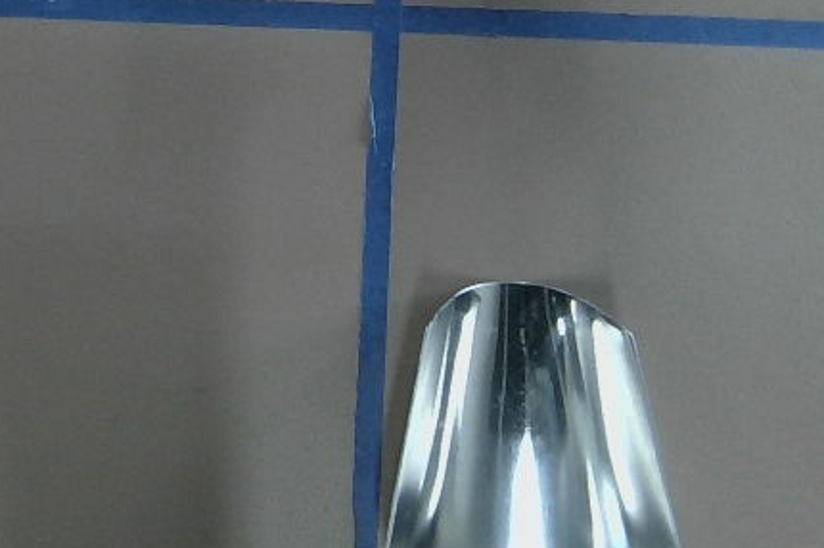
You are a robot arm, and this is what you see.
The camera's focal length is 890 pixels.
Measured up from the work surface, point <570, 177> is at 0.000 m.
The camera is 0.329 m above the work surface.
